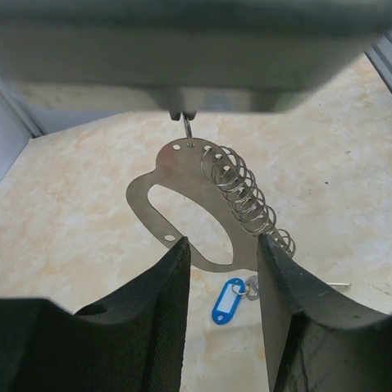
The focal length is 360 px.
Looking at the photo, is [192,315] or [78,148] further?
[78,148]

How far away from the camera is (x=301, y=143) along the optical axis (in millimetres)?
474

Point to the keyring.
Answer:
(188, 167)

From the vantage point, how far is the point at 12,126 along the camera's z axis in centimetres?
82.0

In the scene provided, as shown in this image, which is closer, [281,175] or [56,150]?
[281,175]

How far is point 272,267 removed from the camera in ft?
0.34

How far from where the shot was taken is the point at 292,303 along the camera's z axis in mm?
78

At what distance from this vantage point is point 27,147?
79.6 cm

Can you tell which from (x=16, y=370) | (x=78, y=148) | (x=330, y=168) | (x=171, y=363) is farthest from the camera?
(x=78, y=148)

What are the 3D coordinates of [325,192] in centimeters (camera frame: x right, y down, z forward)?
(14.9, -0.4, 39.6)

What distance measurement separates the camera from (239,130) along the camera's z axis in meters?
0.55

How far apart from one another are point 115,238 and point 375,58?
1.631 ft

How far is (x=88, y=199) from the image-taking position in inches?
22.13

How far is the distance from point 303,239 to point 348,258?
0.164ft

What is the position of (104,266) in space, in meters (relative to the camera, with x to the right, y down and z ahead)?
(-0.110, 0.086, 0.443)

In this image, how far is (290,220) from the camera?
386 mm

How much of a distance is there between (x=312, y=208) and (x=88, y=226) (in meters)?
0.31
